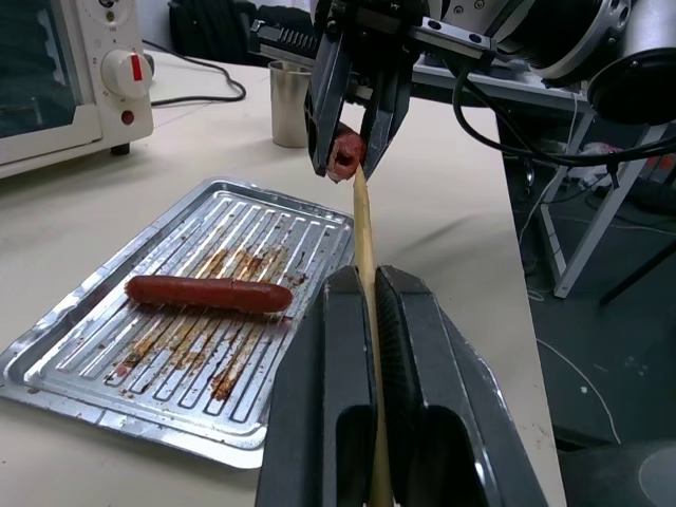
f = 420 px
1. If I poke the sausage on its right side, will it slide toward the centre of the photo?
no
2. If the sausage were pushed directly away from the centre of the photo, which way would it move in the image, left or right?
left
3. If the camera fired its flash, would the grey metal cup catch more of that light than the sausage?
no
